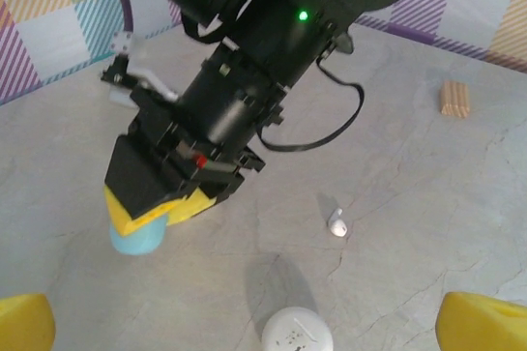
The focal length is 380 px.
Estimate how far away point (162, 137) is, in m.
0.229
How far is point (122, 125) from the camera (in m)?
0.470
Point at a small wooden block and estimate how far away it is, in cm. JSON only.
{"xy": [454, 93], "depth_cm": 48.6}
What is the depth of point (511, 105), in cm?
49.0
